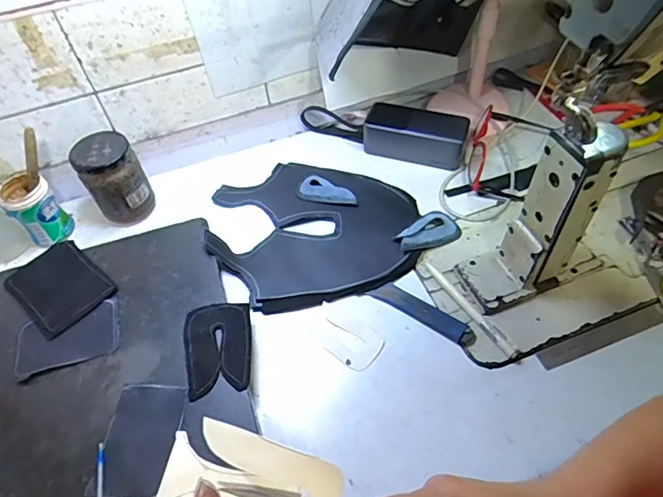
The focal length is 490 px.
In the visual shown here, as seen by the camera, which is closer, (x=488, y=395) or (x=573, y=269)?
(x=488, y=395)

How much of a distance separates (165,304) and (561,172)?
390 millimetres

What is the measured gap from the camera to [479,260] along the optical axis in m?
0.523

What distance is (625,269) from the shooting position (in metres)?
0.514

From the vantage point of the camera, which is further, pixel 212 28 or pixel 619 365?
pixel 212 28

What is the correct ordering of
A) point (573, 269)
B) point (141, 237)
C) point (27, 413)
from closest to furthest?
1. point (27, 413)
2. point (573, 269)
3. point (141, 237)

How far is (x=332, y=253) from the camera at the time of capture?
1.803 feet

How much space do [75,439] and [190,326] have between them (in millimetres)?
134

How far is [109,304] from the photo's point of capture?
0.504m

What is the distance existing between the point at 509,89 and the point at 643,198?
23.6 cm

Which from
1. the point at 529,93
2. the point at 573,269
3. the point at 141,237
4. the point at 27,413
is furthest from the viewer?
the point at 529,93

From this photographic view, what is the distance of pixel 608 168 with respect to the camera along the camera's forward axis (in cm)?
37.9

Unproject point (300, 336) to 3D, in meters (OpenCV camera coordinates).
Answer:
(-0.031, 0.089, 0.494)

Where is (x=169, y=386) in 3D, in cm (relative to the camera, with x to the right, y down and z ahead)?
(-14.8, 12.6, 44.6)

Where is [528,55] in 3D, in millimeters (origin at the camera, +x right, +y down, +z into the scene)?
(283, -277, 699)

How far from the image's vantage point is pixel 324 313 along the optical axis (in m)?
0.506

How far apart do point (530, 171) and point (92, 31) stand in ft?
1.717

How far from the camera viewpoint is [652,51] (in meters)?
0.303

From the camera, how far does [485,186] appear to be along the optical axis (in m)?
0.587

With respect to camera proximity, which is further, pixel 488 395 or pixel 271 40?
pixel 271 40

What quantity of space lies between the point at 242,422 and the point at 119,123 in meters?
0.408

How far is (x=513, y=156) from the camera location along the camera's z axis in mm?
617

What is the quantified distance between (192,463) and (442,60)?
1.985 feet
